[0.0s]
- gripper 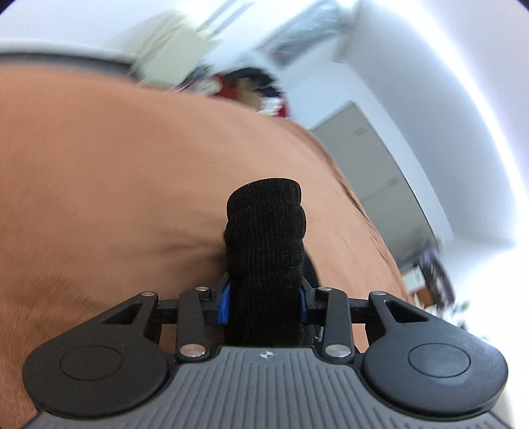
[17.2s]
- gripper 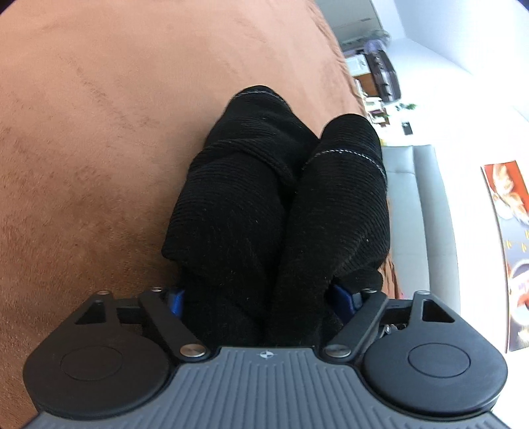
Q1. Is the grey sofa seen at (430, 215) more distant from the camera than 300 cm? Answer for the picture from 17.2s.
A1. No.

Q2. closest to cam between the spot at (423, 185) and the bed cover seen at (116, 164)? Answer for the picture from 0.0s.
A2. The bed cover seen at (116, 164).

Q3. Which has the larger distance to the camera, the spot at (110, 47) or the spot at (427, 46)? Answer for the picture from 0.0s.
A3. The spot at (427, 46).

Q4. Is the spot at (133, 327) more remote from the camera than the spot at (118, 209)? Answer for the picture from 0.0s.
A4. No.

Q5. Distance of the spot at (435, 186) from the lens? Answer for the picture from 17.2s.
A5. 135 cm.

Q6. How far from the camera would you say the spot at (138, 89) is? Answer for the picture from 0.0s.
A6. 29 cm.

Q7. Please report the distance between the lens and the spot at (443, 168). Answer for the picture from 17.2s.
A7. 151 cm.

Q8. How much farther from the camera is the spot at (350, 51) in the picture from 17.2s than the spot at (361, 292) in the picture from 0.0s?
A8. 176 cm.

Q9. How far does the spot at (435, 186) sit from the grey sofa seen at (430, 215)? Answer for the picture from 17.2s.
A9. 23 cm.

